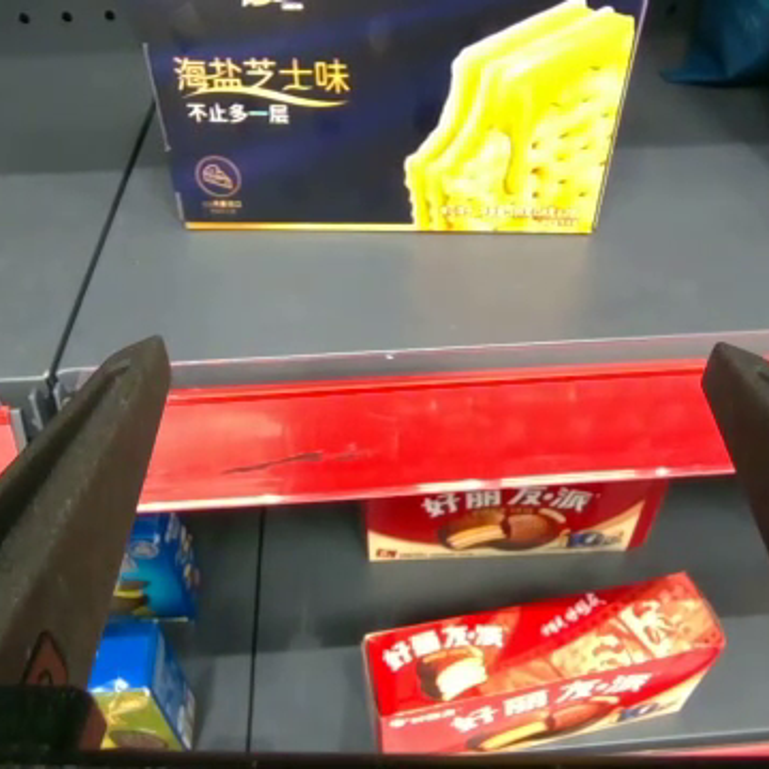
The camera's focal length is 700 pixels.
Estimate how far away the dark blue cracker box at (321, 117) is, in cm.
26.1
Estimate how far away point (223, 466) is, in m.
0.24
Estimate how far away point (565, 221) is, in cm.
29.1
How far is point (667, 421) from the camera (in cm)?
24.6
